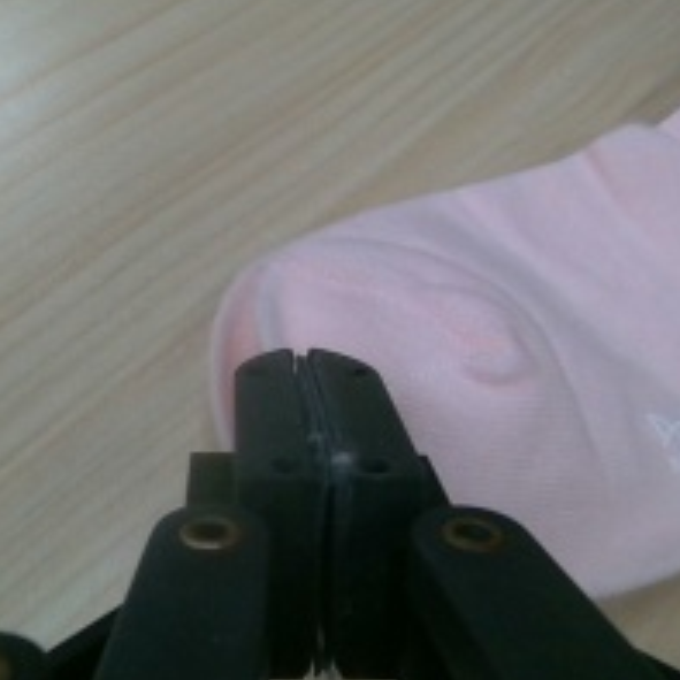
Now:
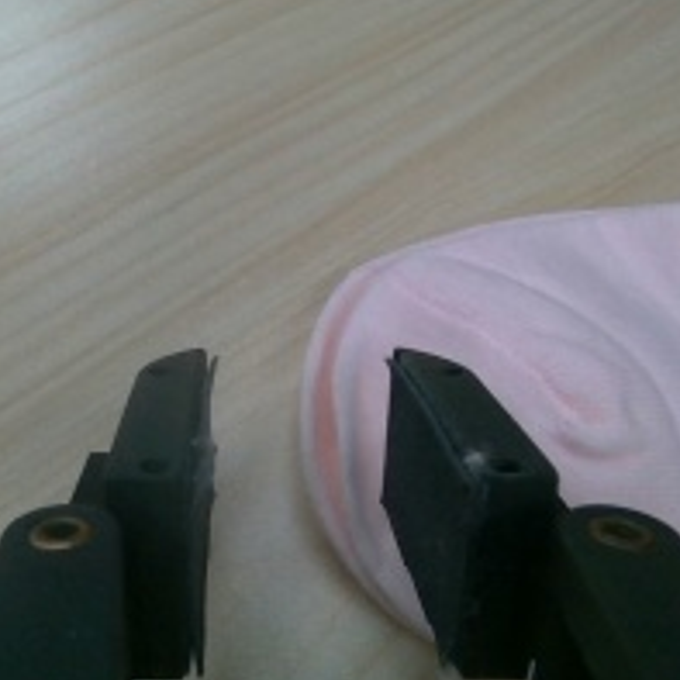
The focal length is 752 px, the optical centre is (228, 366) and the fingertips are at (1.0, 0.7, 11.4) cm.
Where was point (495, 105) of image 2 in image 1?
[413, 146]
